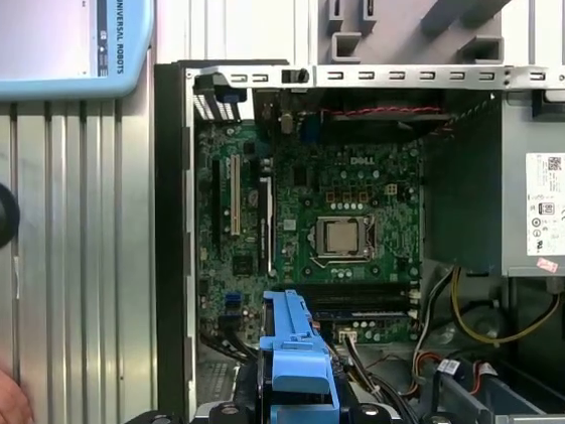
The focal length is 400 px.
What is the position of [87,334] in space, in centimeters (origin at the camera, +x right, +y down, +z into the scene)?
(-22.7, 14.3, 44.8)

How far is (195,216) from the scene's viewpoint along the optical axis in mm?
314

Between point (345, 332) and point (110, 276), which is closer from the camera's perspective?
point (345, 332)

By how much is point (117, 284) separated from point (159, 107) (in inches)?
9.86

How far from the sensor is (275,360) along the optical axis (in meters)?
0.13

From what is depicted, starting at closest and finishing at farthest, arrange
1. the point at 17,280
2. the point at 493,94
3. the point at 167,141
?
1. the point at 167,141
2. the point at 493,94
3. the point at 17,280

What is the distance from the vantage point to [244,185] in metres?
0.43

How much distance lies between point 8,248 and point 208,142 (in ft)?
0.86

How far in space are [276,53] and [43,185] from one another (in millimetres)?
304

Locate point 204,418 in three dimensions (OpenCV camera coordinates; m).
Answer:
(-0.022, 0.058, 0.109)

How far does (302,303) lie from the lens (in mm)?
224

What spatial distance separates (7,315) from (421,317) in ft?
1.55

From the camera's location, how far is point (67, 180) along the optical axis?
44.5 centimetres

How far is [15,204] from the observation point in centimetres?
44.0

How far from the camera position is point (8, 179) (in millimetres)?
442

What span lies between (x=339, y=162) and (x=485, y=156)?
0.15m

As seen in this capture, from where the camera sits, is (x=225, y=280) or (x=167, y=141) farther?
(x=225, y=280)

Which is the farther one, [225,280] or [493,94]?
[225,280]

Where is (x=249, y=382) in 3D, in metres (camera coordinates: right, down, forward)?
(-0.012, 0.060, 0.137)

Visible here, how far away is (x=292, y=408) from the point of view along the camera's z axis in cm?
12.2

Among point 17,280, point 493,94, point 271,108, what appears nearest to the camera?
point 493,94

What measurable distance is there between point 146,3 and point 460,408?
0.49 meters

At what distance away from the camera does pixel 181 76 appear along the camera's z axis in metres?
0.28
